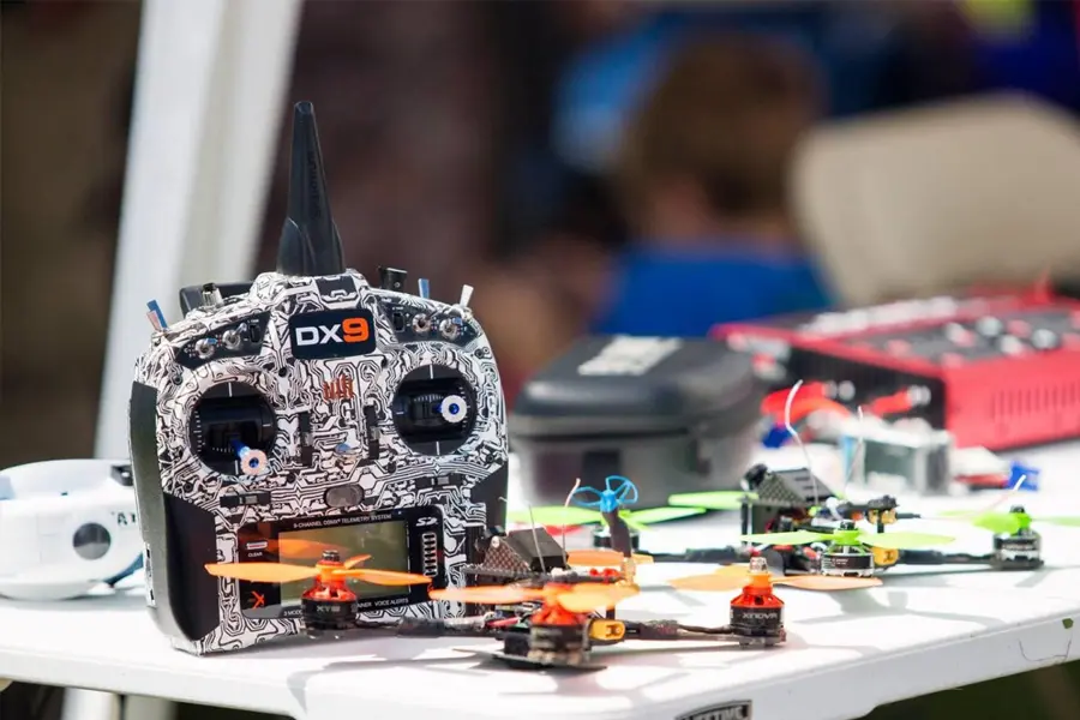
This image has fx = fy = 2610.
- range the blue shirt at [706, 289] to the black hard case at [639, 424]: 1.40 m.
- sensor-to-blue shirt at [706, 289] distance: 2.91 m.
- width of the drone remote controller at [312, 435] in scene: 0.19 m.
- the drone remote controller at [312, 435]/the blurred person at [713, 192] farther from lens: The blurred person.
